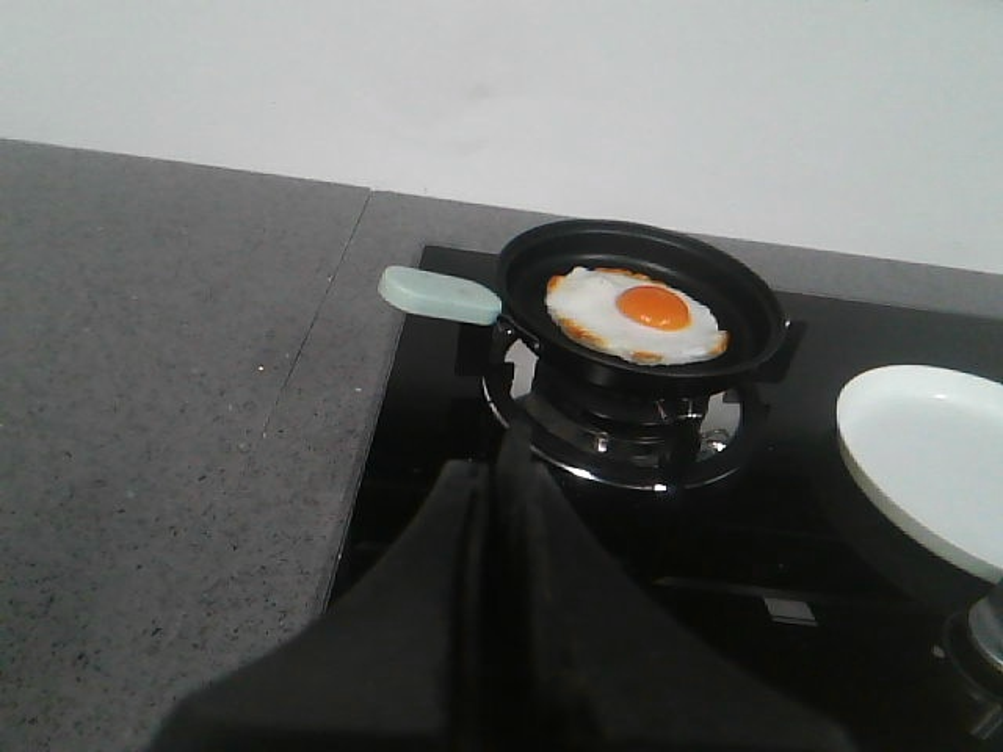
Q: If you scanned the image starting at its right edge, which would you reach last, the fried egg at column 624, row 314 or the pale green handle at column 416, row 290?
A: the pale green handle
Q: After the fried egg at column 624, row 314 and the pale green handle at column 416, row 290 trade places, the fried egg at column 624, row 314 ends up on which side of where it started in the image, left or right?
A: left
